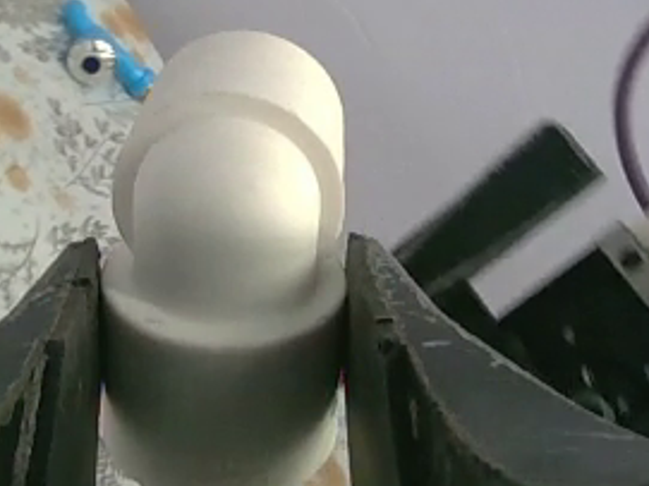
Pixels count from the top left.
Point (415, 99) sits 868 mm from the camera.
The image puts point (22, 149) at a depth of 620 mm.
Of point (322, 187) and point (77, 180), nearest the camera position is point (322, 187).
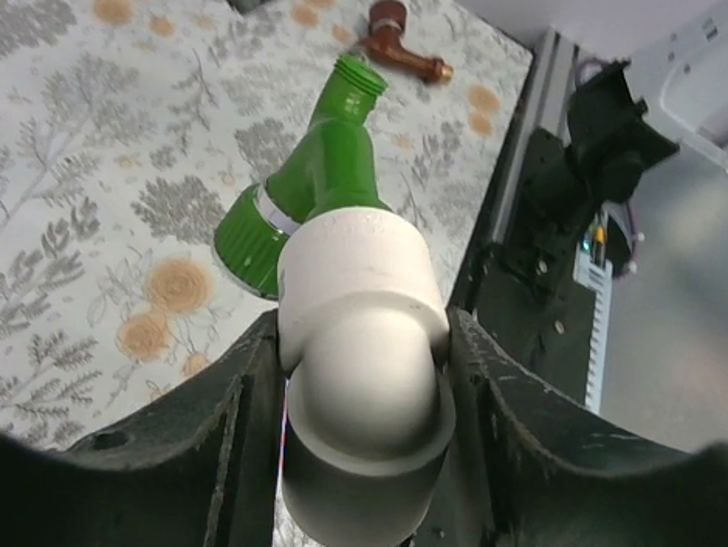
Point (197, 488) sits 64 mm from the camera.
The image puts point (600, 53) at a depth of 768 mm.
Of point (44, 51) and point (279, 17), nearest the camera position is point (44, 51).
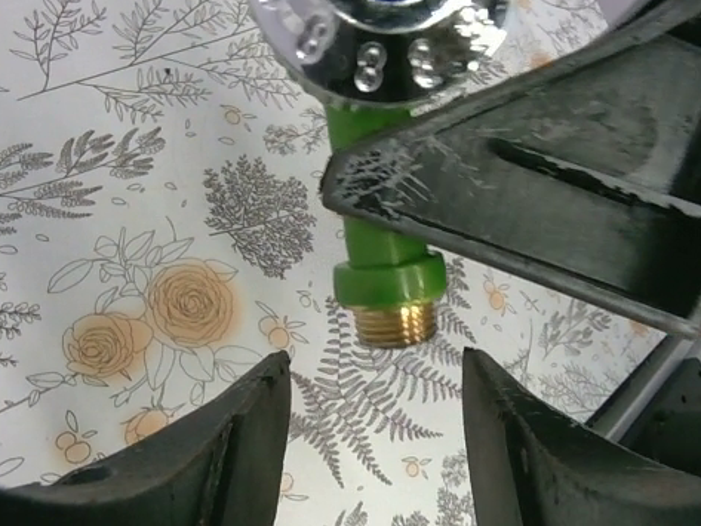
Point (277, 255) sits 292 mm from the camera.
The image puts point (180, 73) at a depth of 293 mm.
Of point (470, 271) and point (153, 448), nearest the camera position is point (153, 448).
